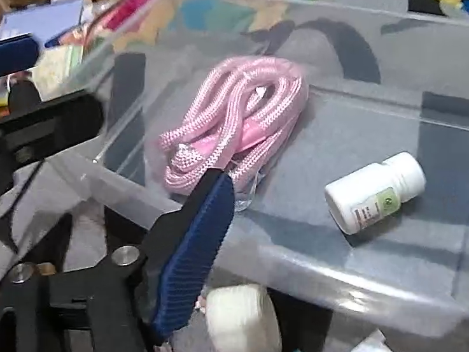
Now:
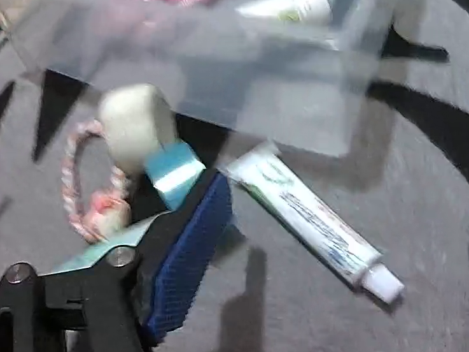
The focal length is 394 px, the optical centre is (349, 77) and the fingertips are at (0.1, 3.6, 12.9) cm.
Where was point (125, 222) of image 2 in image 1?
out of view
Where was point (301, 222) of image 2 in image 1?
out of view
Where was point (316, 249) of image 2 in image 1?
out of view
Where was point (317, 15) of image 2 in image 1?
[412, 188]
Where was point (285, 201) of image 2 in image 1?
out of view
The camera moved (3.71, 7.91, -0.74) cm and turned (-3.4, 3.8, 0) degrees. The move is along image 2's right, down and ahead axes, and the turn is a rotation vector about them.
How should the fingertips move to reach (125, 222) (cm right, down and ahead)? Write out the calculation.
Same point in image 1: out of view, so can't triangulate
Estimated depth ≈ 13.7 cm
Right of the camera ≈ -9.3 cm
Down from the camera ≈ 6.0 cm
Offset = (right, down, depth) - fingertips = (-9.3, 6.0, 13.7) - (0.1, 3.6, 12.9) = (-9.4, 2.4, 0.8) cm
Between the fingers? no
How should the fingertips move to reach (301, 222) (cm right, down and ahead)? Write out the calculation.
Same point in image 1: out of view, so can't triangulate
Estimated depth ≈ 13.8 cm
Right of the camera ≈ -1.8 cm
Down from the camera ≈ 5.3 cm
Offset = (right, down, depth) - fingertips = (-1.8, 5.3, 13.8) - (0.1, 3.6, 12.9) = (-1.9, 1.7, 0.9) cm
Between the fingers? no
